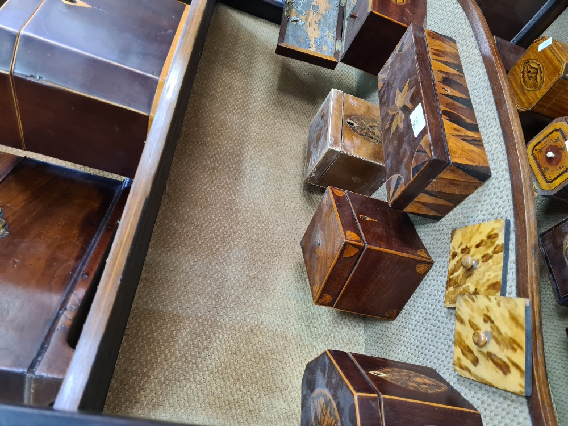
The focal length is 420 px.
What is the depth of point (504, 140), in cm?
40.0
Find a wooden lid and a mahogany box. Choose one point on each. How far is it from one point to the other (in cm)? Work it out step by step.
Wooden lid: pixel (410, 120), depth ≈ 43.5 cm
Mahogany box: pixel (429, 127), depth ≈ 39.8 cm
Difference across the image ≈ 1.6 cm
Depth difference = 43.5 − 39.8 = 3.7 cm
Total distance = √(difference across the image² + depth difference²) = √(1.6² + 3.7²) = 4.0 cm
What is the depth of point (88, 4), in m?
0.49
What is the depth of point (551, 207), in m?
0.60
